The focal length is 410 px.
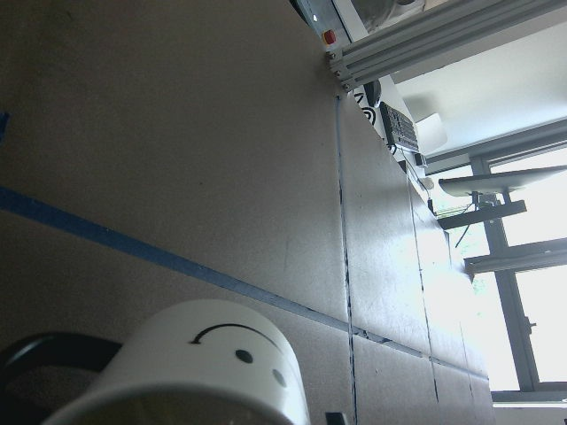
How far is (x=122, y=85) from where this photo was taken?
26.1 cm

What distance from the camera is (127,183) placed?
246 mm

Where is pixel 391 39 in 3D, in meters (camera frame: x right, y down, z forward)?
(0.153, -0.248, 0.583)

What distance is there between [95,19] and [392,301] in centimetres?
53.8

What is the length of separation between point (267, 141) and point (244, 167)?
0.06 m

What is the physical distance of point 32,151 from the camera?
201mm

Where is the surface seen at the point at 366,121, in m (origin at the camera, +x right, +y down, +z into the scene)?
(0.147, -0.164, 0.728)

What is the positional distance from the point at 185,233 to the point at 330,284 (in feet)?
0.73

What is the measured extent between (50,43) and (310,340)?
0.31 metres

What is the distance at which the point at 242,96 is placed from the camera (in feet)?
1.26

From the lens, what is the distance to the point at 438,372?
2.589 ft

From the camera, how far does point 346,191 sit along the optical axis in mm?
569

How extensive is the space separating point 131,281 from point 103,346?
1.59 inches

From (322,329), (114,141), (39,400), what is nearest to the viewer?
(39,400)

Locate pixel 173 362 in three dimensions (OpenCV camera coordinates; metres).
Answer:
(-0.034, 0.046, 0.126)

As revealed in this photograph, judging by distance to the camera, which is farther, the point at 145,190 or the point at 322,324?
the point at 322,324

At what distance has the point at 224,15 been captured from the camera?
0.39 metres

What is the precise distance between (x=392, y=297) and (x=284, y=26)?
0.42 metres

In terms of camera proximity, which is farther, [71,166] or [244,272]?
[244,272]

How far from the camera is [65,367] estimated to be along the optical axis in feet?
0.63

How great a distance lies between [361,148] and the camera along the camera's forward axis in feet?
2.21

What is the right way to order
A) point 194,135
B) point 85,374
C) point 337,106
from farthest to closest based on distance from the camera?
1. point 337,106
2. point 194,135
3. point 85,374

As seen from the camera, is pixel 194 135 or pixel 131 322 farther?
pixel 194 135
